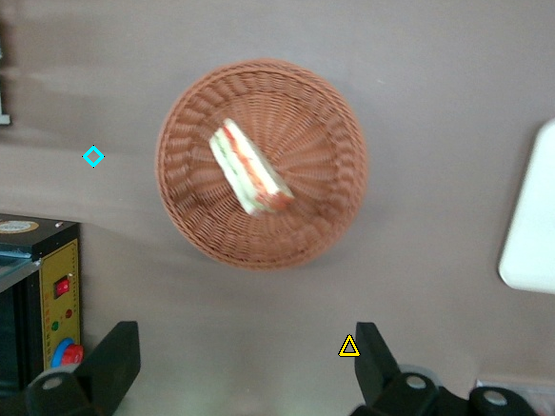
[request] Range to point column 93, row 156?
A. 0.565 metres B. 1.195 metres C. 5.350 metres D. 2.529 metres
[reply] A
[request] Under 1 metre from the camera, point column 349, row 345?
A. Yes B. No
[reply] A
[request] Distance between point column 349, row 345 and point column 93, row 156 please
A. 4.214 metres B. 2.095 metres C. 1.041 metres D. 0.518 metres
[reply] D
